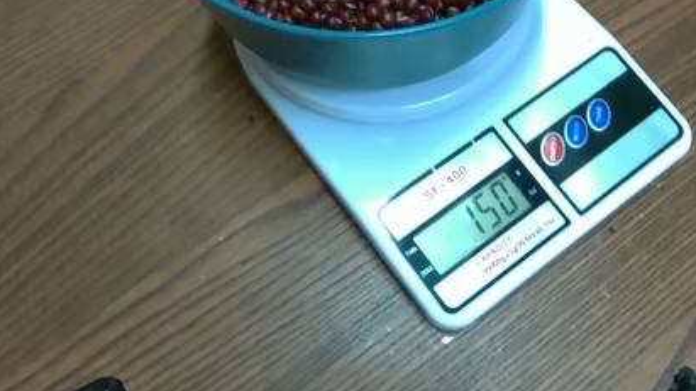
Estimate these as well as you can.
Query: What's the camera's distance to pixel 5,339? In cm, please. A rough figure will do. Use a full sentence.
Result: The depth of pixel 5,339 is 25 cm.
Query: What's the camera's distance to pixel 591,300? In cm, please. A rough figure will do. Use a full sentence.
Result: The depth of pixel 591,300 is 23 cm.
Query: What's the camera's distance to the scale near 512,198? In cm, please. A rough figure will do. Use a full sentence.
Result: The depth of the scale near 512,198 is 23 cm.
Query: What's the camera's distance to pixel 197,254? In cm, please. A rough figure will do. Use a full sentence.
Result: The depth of pixel 197,254 is 26 cm.
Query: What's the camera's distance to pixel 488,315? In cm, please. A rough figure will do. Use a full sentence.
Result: The depth of pixel 488,315 is 23 cm.
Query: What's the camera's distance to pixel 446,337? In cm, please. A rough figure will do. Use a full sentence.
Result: The depth of pixel 446,337 is 23 cm.
